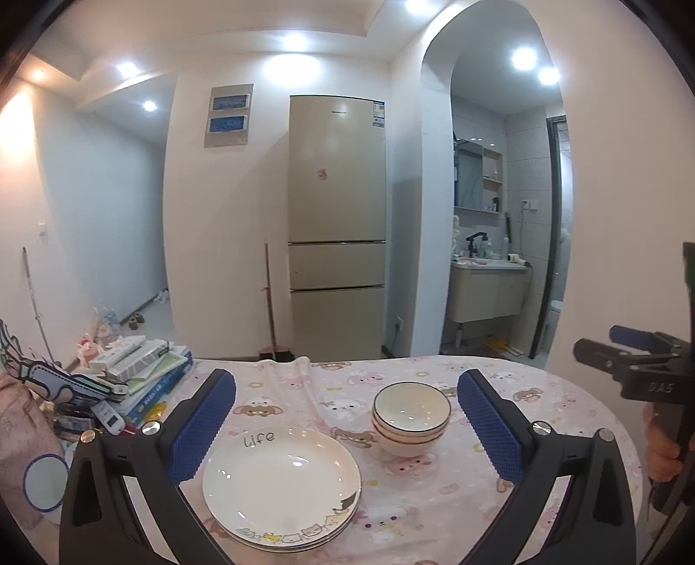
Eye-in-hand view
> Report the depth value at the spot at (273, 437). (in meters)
Approximately 0.35 m
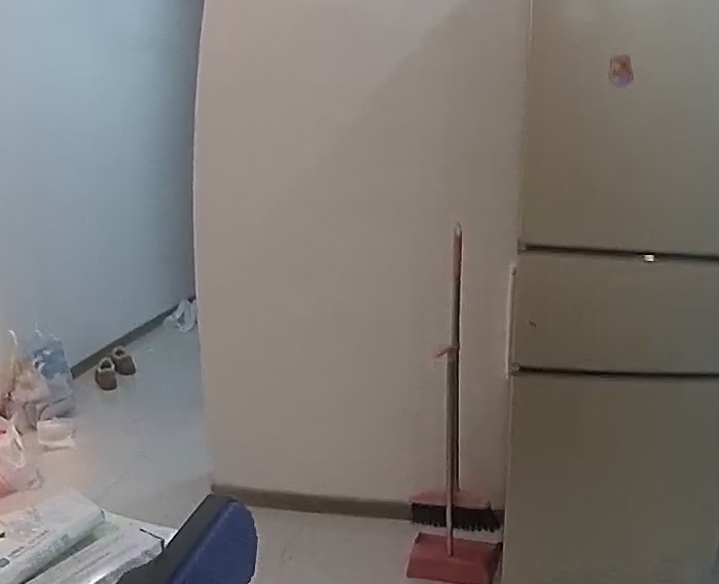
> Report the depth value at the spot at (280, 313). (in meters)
Approximately 1.82 m
